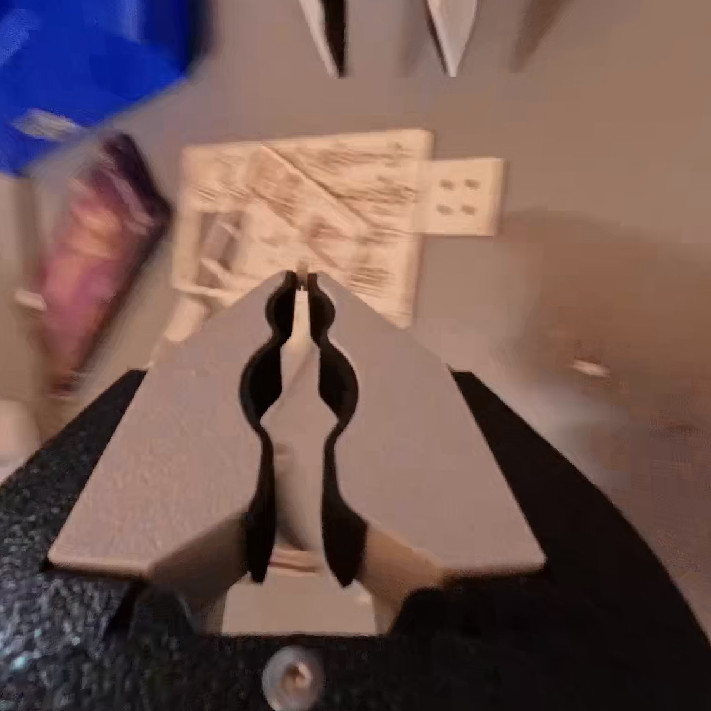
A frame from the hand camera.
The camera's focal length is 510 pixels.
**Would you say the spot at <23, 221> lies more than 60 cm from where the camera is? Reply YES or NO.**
NO

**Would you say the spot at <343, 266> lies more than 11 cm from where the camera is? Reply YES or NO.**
YES

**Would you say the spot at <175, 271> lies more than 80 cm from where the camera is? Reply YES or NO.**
NO

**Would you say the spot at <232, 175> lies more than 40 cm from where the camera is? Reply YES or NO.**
NO

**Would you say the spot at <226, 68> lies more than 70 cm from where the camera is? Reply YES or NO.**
NO

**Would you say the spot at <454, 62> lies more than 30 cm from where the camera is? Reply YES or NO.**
NO

